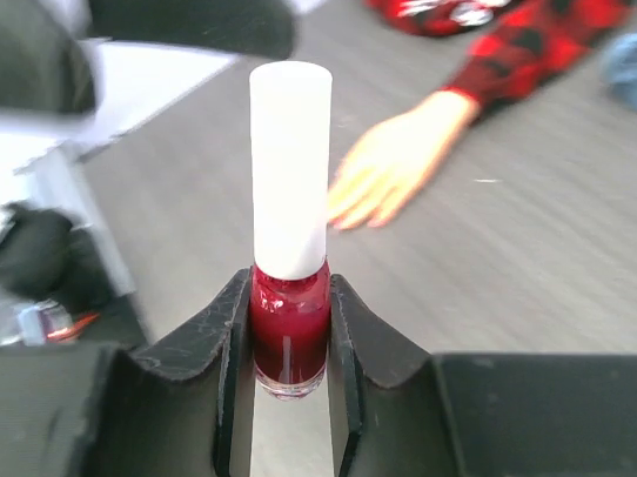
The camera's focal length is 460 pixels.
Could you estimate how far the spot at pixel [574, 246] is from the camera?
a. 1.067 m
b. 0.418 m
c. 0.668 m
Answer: b. 0.418 m
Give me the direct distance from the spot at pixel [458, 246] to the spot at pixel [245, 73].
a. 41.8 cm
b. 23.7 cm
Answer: a. 41.8 cm
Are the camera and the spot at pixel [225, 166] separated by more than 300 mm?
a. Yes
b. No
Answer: a. Yes
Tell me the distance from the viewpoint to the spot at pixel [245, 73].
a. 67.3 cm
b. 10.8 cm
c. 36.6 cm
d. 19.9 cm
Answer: a. 67.3 cm
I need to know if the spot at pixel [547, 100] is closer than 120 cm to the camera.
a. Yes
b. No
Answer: a. Yes
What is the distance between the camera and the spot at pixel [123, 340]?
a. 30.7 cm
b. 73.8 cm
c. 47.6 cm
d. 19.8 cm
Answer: c. 47.6 cm
